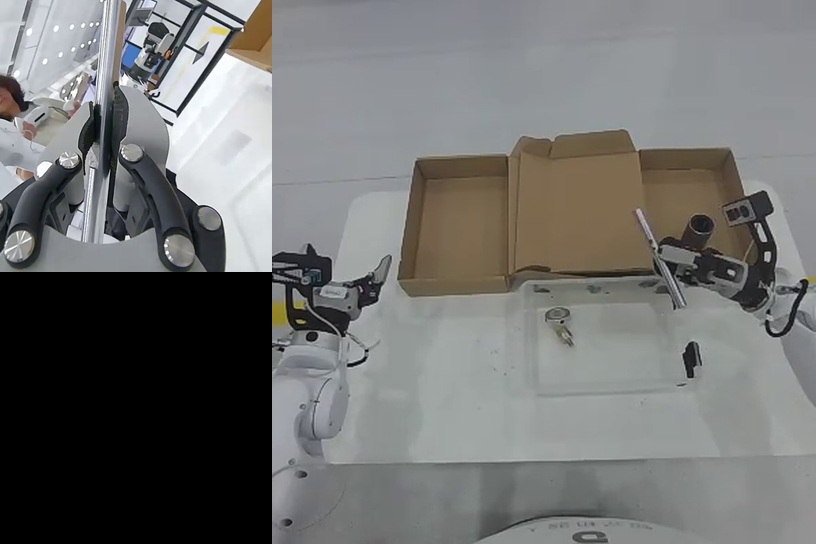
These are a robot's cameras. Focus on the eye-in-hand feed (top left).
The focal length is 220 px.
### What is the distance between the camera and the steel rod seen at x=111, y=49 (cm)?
12.1 cm.

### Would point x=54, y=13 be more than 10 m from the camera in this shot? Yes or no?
No.

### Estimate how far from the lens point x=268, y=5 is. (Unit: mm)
463 mm.

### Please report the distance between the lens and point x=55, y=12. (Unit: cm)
488.6 cm.

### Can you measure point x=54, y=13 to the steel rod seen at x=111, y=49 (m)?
5.938 m.

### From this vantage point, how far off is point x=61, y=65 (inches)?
230.7 in.

